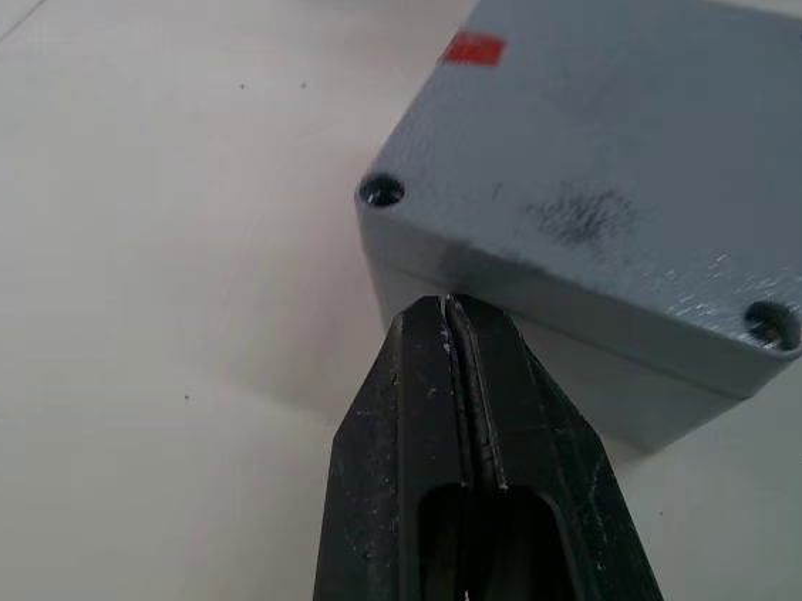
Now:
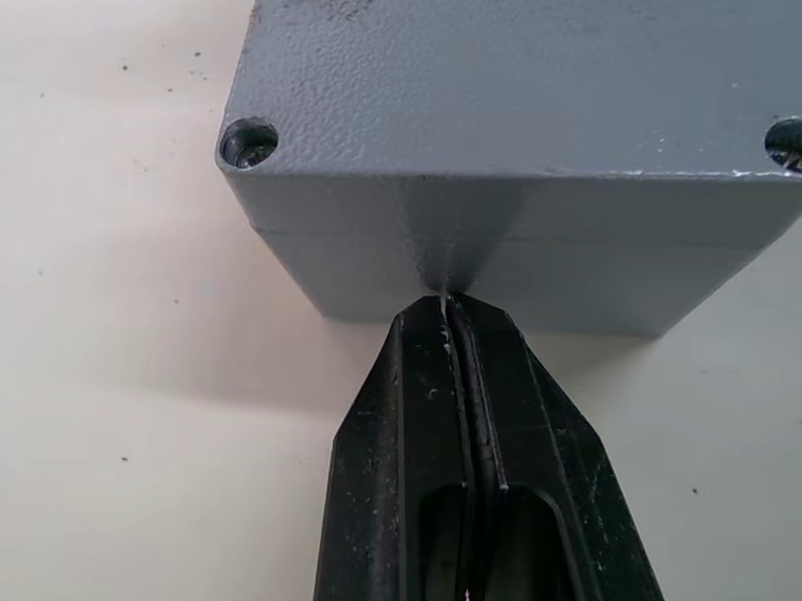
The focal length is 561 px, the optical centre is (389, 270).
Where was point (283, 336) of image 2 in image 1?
[338, 324]
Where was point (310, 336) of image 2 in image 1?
[360, 328]
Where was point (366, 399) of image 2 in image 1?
on the gripper
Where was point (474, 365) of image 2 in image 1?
on the gripper
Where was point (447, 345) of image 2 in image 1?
on the gripper
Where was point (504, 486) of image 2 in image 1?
on the gripper
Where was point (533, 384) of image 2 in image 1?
on the gripper
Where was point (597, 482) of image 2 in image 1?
on the gripper
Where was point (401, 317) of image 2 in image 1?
on the gripper
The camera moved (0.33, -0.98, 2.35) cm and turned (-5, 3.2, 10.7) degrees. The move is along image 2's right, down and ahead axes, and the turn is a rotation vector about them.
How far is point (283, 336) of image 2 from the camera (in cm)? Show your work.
Match in image 1: (338, 324)
Lens distortion: small
Without the rotation = (338, 324) rotated by (5, -3.2, -10.7) degrees = (313, 287)
Parallax in y = 287 - 336 = -49 px
Pixels from centre = 287 - 270 = 17 px
Depth = (focal length * move down - pixels from centre * move ahead) / parallax = (561 * (-0.98) - 17 * 2.35) / (-49) = (-549.78 - 39.95) / (-49) = -589.73 / (-49) = 12.0 cm
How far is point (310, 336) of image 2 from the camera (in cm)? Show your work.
Match in image 1: (360, 328)
Lens distortion: small
Without the rotation = (360, 328) rotated by (5, -3.2, -10.7) degrees = (336, 287)
Parallax in y = 287 - 336 = -49 px
Pixels from centre = 287 - 270 = 17 px
Depth = (focal length * move down - pixels from centre * move ahead) / parallax = (561 * (-0.98) - 17 * 2.35) / (-49) = (-549.78 - 39.95) / (-49) = -589.73 / (-49) = 12.0 cm
